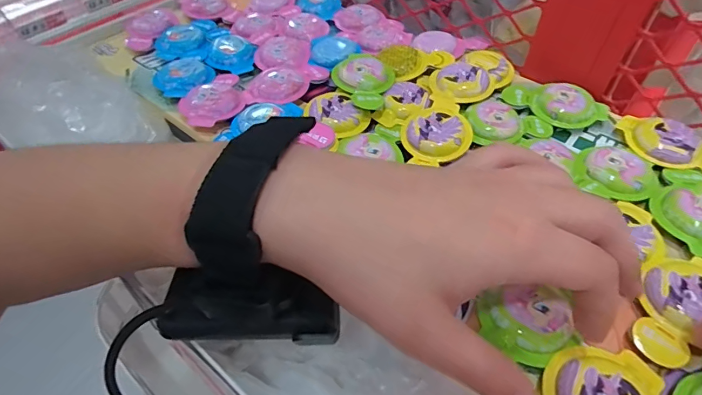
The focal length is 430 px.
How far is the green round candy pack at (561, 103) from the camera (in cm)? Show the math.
Opposite edges: (503, 89), (608, 118)
True span ≈ 7.7 cm
Span in pixels = √((608 − 503)² + (118 − 89)²) = 109 px
Distance from the camera = focal length × true span ÷ span in pixels = 430 × 7.7 ÷ 109 = 30.4 cm
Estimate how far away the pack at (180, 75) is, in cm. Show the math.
Opposite edges: (157, 89), (205, 63)
True span ≈ 4.1 cm
Span in pixels = √((205 − 157)² + (89 − 63)²) = 55 px
Distance from the camera = focal length × true span ÷ span in pixels = 430 × 4.1 ÷ 55 = 32.1 cm
